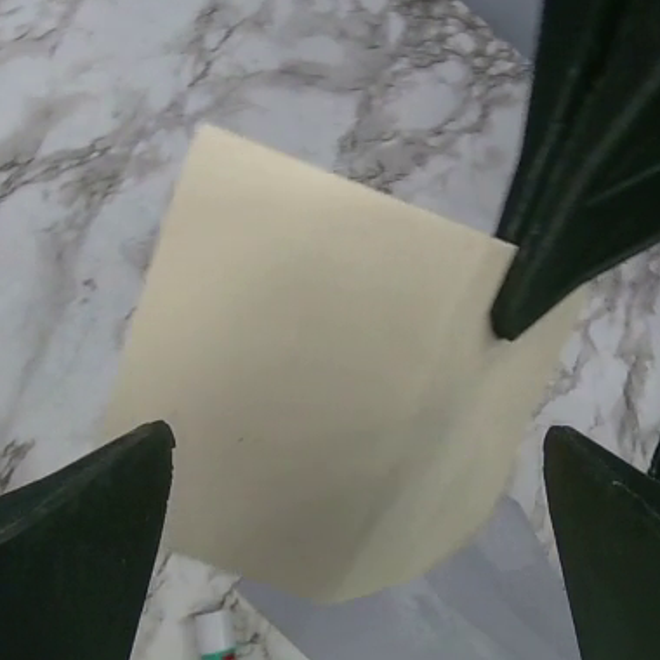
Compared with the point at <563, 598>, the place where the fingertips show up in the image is higher.
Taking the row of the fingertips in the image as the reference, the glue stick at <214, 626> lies below it.
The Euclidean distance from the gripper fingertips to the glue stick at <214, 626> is 27.6 cm.
